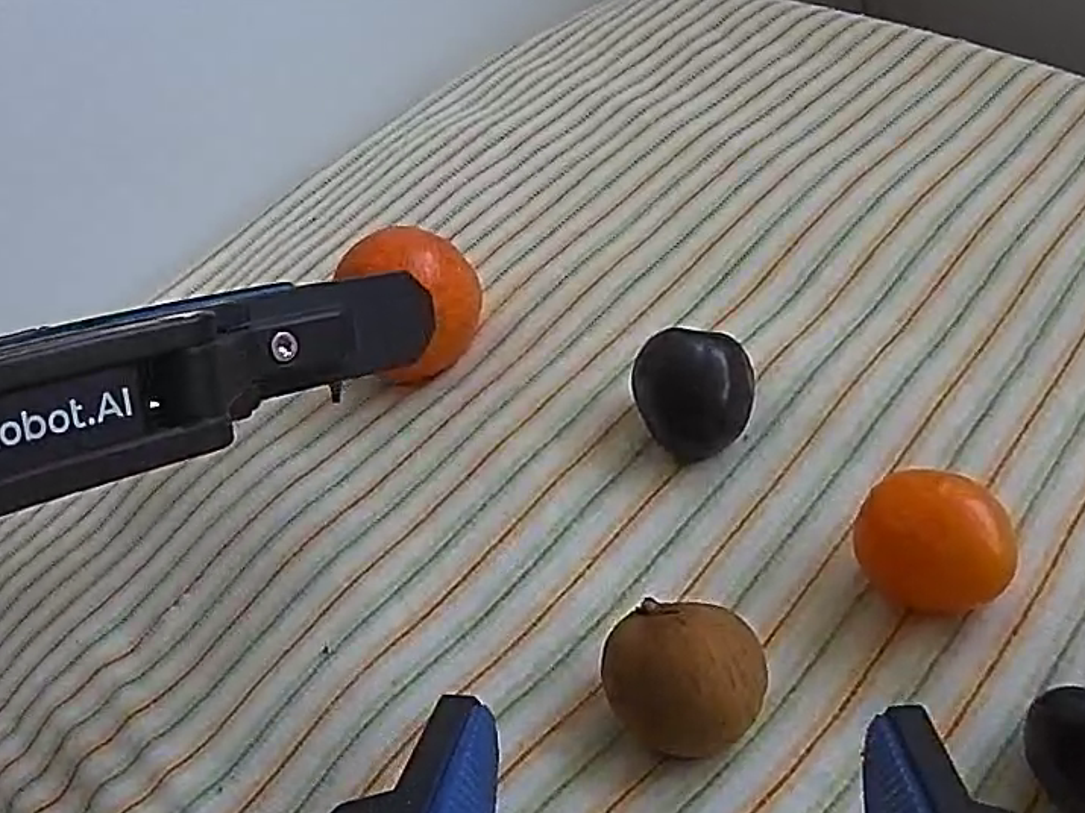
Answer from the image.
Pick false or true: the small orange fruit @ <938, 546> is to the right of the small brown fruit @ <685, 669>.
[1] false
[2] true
2
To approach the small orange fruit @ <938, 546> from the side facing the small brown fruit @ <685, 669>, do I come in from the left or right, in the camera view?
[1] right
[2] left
2
